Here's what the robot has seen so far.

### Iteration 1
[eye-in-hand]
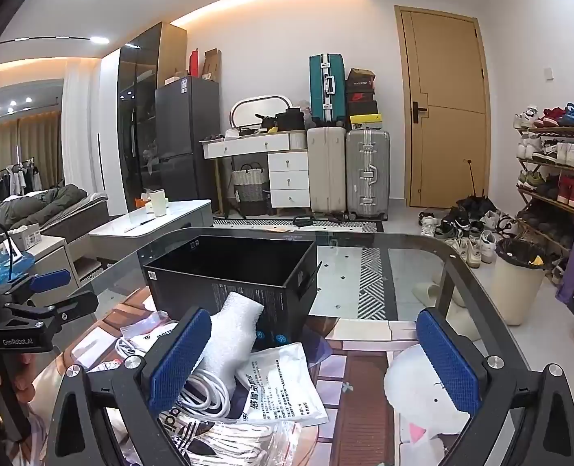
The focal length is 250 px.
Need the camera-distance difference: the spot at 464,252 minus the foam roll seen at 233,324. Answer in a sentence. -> The depth of the spot at 464,252 exceeds that of the foam roll seen at 233,324 by 0.91m.

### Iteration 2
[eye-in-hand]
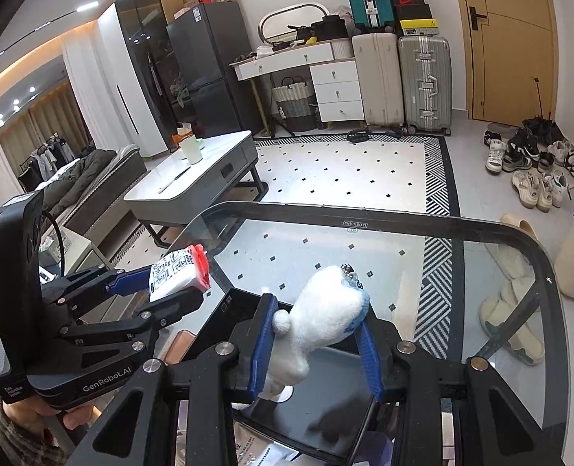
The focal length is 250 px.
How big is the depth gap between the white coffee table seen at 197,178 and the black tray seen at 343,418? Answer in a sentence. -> The white coffee table seen at 197,178 sits deeper in the scene than the black tray seen at 343,418, by 0.77m.
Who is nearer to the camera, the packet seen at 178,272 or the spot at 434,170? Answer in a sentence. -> Comparing the packet seen at 178,272 with the spot at 434,170, the nearer to the camera is the packet seen at 178,272.
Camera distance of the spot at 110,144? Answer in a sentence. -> The distance between the camera and the spot at 110,144 comes out to 2.73m.
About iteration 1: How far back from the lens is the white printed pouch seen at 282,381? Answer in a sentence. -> Seen from the camera, the white printed pouch seen at 282,381 lies at a depth of 0.18m.
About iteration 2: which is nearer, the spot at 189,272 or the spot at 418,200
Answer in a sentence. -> The spot at 189,272 and the spot at 418,200 differ in depth, and the closer of them is the spot at 189,272.
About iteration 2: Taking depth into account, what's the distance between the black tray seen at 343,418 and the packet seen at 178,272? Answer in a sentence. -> As the crow flies, the black tray seen at 343,418 to the packet seen at 178,272 is 0.20m.
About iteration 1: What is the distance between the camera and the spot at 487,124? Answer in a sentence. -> The depth of the spot at 487,124 is 1.69m.
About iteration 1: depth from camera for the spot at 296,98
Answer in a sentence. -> The photo places the spot at 296,98 at a depth of 2.21m.
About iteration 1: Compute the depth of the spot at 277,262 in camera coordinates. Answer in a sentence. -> Relative to the camera, the spot at 277,262 sits at a depth of 0.32m.
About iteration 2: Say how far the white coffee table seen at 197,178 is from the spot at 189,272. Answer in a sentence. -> From the white coffee table seen at 197,178 to the spot at 189,272 it is 0.88m.
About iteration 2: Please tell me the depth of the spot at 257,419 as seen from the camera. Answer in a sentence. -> The range from the camera to the spot at 257,419 is 0.20m.
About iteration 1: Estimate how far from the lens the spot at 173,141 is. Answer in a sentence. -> Seen from the camera, the spot at 173,141 lies at a depth of 2.20m.
